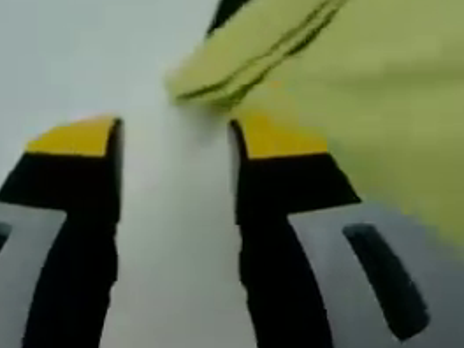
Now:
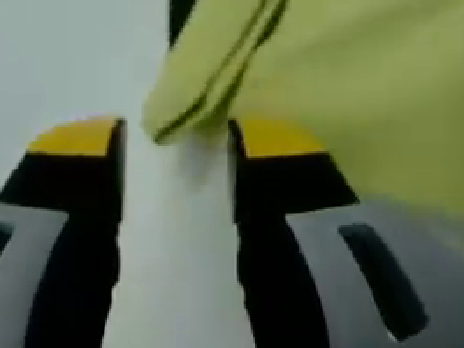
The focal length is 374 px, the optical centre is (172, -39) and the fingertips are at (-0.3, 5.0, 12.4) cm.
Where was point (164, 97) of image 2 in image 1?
[191, 72]
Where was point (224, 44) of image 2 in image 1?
[257, 47]
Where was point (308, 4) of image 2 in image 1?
[339, 41]
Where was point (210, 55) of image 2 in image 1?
[243, 51]
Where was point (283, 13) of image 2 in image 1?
[314, 40]
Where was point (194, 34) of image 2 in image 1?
[234, 29]
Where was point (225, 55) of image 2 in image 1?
[255, 56]
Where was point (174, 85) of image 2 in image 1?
[203, 64]
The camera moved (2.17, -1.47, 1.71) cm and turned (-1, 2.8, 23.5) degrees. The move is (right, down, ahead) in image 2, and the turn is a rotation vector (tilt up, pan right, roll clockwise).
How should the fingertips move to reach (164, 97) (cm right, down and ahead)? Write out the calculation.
In image 1: (191, 72)
Lens distortion: small
Corrected for the turn = (191, 72) rotated by (1, -2.8, -23.5) degrees = (214, 52)
Disparity in x = 214 - 164 = 50 px
Pixels from centre = 214 - 172 = 42 px
Depth = (focal length · move right - pixels from centre · move ahead) / disparity = (374 · 2.17 - 42 · 1.71) / 50 = (811.58 - 71.82) / 50 = 739.76 / 50 = 14.8 cm
Right of the camera ≈ -0.3 cm
Down from the camera ≈ 5.7 cm
From the fingertips = (right, down, depth) - fingertips = (-0.3, 5.7, 14.8) - (-0.3, 5.0, 12.4) = (0.0, 0.7, 2.4) cm
Between the fingers? no
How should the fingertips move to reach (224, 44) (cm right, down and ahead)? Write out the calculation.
In image 1: (257, 47)
Lens distortion: small
Corrected for the turn = (257, 47) rotated by (1, -2.8, -23.5) degrees = (264, 3)
Disparity in y = 3 - 44 = -41 px
Pixels from centre = 3 - (-39) = 42 px
Depth = (focal length · move down - pixels from centre · move ahead) / disparity = (374 · (-1.47) - 42 · 1.71) / (-41) = (-549.78 - 71.82) / (-41) = -621.6 / (-41) = 15.2 cm
Right of the camera = (x - centre x) · depth / focal length = (224 - 172) · 15.2 / 374 = 2.1 cm
Down from the camera = (y - centre y) · depth / focal length = (44 - (-39)) · 15.2 / 374 = 3.4 cm
From the fingertips = (right, down, depth) - fingertips = (2.1, 3.4, 15.2) - (-0.3, 5.0, 12.4) = (2.4, -1.6, 2.8) cm
Between the fingers? no
